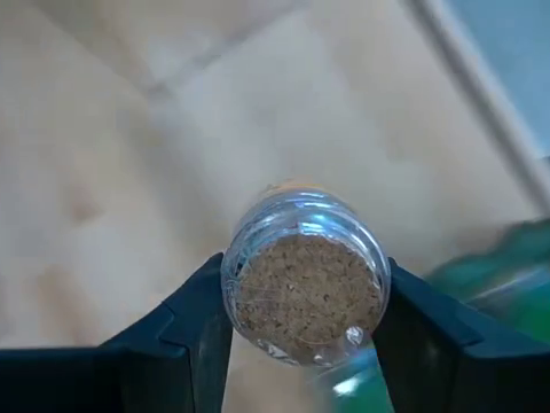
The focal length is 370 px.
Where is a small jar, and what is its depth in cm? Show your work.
Pixel: (297, 213)
Endpoints: (271, 355), (341, 201)
Apparent size = sqrt((341 - 271)**2 + (355 - 201)**2) = 169 px
True size ~ 4.0 cm
Distance = focal length * true size / apparent size = 370 * 4.0 / 169 = 8.8 cm
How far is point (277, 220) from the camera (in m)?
0.08
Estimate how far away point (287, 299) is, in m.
0.08
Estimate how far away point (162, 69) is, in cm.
34.3
